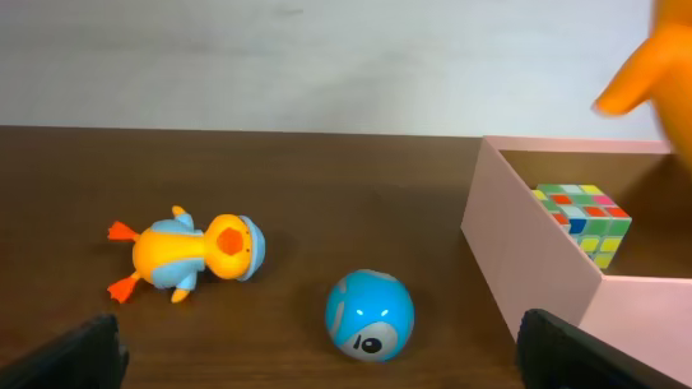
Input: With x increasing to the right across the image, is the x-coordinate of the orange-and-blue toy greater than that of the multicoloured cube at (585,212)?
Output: no
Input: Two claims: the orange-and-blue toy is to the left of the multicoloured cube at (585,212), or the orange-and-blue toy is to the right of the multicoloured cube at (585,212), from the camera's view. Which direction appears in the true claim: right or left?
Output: left
